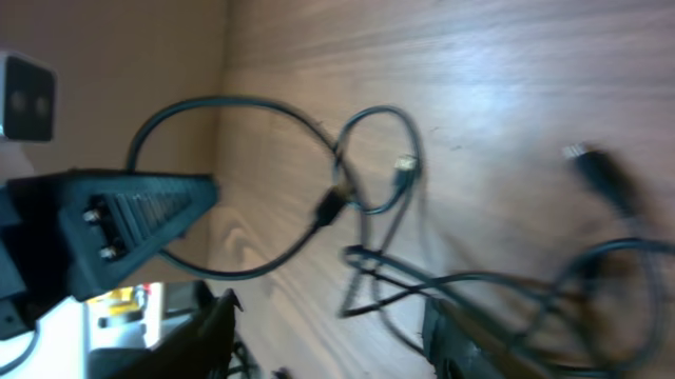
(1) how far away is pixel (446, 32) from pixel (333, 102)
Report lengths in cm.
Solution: Around 16.6 centimeters
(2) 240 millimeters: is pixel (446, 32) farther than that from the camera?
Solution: Yes
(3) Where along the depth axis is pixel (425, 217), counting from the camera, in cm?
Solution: Around 32.0 centimeters
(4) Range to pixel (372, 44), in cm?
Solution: Around 37.2 centimeters
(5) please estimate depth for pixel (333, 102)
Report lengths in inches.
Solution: Around 16.9 inches
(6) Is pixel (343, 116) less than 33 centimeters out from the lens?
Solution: No
